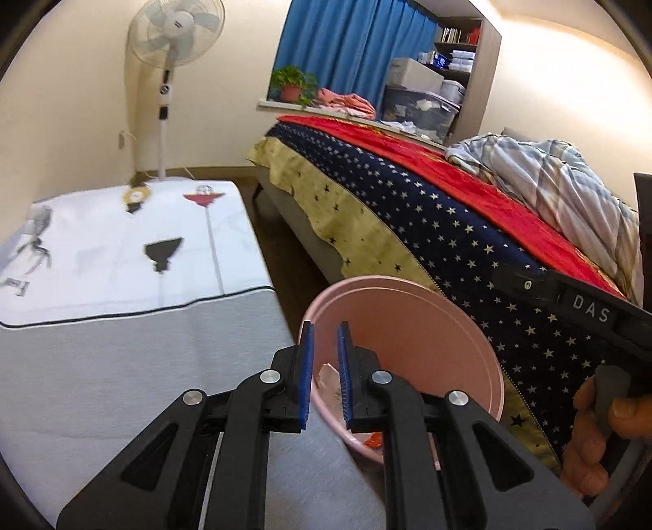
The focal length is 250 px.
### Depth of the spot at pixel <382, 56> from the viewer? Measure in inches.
68.9 inches

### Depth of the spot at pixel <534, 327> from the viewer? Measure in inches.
8.4 inches

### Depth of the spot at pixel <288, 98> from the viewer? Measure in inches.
57.1 inches

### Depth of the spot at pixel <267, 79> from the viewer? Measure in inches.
44.6 inches

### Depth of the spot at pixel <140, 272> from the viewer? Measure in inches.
9.1 inches

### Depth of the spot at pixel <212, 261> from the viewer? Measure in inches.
10.7 inches

